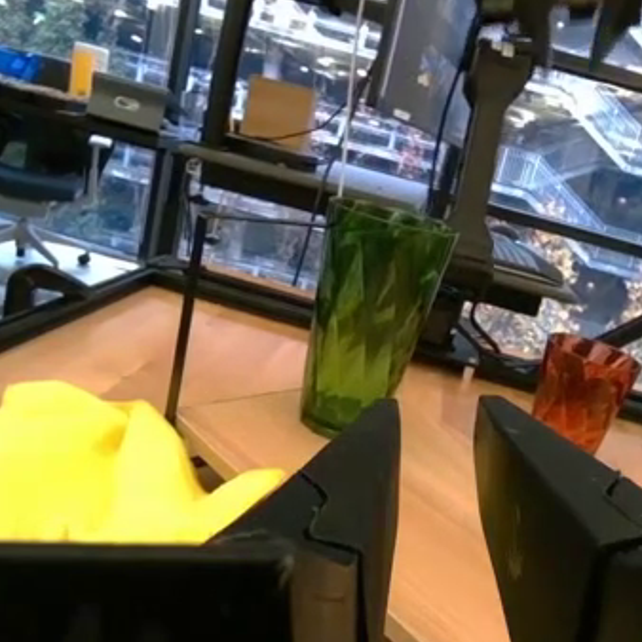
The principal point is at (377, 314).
Compute the offset of the green tumbler from the fingertips (where they meet when closed) in the camera frame, x right, y down, z forward, in centimeters.

(-0.4, -5.6, 29.3)

